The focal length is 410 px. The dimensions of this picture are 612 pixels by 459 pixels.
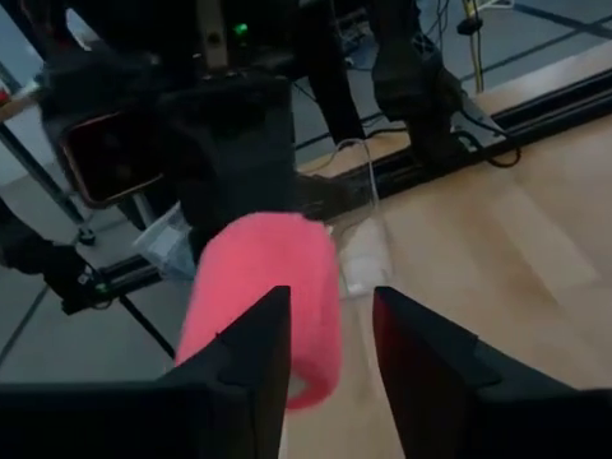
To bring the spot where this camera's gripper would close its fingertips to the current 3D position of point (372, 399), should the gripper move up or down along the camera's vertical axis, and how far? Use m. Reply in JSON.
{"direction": "down", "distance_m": 0.130}

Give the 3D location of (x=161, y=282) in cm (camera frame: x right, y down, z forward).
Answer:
(-22.8, 8.3, 64.4)

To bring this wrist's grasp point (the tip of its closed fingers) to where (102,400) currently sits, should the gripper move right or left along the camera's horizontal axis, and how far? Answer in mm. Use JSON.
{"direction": "left", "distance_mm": 24}

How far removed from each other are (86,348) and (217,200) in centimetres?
211.1

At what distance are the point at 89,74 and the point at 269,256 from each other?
133 mm

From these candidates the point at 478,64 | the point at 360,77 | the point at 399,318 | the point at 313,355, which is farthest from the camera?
the point at 360,77

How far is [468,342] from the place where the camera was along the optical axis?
2.92 inches

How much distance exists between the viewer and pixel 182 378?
0.059 m

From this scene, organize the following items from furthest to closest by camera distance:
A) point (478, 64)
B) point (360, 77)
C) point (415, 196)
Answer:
1. point (360, 77)
2. point (478, 64)
3. point (415, 196)

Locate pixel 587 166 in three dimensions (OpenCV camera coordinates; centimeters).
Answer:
(31.5, -7.1, 47.3)

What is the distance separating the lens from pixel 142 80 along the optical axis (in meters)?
0.192

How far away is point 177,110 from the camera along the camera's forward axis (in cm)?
17.4

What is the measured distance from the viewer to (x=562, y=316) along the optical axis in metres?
0.355

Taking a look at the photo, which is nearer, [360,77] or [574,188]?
[574,188]

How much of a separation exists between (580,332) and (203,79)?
344mm

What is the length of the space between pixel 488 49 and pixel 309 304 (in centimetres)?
308.6

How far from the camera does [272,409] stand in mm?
76

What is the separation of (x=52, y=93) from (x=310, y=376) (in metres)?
0.171

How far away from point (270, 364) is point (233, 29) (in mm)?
151

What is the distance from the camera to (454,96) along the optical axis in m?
0.504

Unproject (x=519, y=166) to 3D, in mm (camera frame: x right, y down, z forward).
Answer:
(262, -78, 517)

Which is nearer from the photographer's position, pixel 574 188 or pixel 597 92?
pixel 574 188

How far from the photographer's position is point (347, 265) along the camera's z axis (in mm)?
504

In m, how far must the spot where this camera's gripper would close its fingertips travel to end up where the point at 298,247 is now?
0.035

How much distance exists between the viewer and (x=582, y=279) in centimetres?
37.3

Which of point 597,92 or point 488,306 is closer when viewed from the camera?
point 488,306

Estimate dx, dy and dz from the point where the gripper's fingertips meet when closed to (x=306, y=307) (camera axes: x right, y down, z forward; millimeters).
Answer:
(-7, 5, 18)
